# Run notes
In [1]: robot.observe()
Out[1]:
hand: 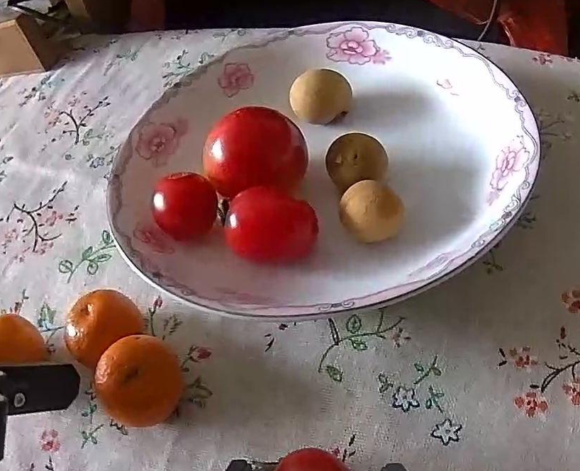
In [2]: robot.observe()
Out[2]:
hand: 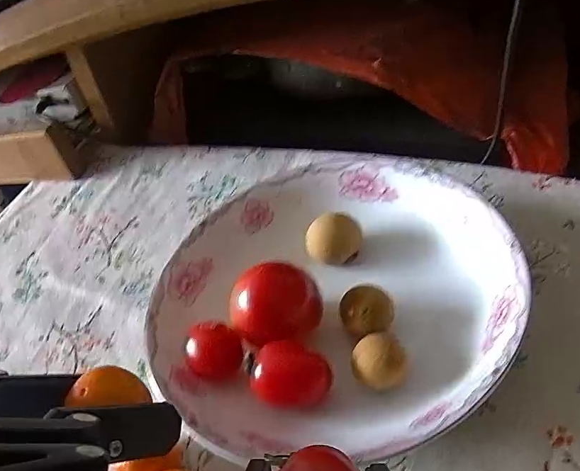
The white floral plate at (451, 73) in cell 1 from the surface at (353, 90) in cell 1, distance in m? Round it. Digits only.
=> 0.05
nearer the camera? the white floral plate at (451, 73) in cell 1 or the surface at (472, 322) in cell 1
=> surface at (472, 322) in cell 1
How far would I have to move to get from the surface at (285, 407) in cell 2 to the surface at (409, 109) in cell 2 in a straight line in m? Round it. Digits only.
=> 0.29
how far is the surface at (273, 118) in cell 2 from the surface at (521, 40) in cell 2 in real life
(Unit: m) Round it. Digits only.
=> 0.24
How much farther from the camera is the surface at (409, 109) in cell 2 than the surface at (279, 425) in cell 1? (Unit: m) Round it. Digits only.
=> 0.25
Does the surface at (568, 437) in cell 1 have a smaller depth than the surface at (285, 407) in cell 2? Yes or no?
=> yes
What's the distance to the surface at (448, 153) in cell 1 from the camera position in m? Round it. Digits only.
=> 0.23
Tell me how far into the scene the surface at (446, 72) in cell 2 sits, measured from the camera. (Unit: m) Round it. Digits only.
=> 0.38
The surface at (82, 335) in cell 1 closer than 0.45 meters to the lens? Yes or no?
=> yes
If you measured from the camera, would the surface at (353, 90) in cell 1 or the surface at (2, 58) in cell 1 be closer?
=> surface at (353, 90) in cell 1
